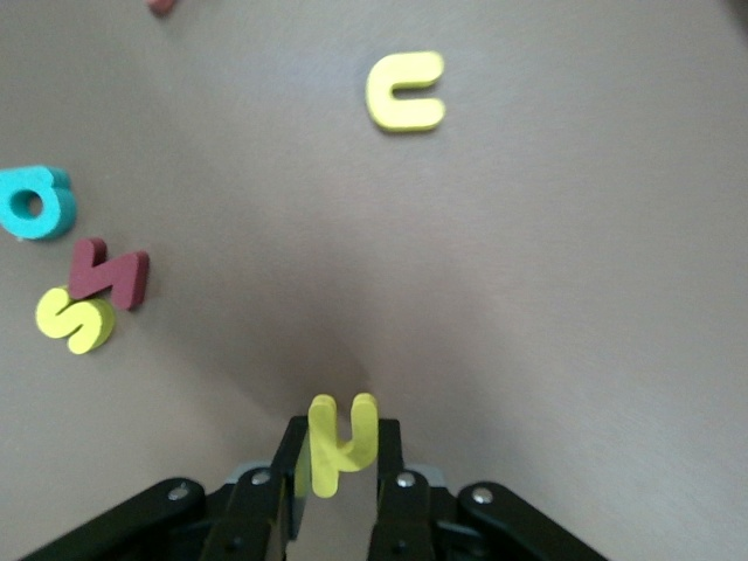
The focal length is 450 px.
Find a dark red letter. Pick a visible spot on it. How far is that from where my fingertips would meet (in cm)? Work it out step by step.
Where the fingertips would meet: at (347, 447), depth ≈ 16.4 cm
Dark red letter: at (108, 274), depth ≈ 15.9 cm
Ahead = object depth - fingertip depth = 15.9 - 16.4 = -0.5 cm
Right of the fingertips ≈ -8.4 cm
Down from the fingertips ≈ -6.3 cm
Total distance = √(ahead² + right² + down²) = √((-0.5)² + (-8.4)² + (-6.3)²) = 10.5 cm
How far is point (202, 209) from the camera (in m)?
0.163
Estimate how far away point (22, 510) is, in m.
0.184
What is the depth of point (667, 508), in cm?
17.8
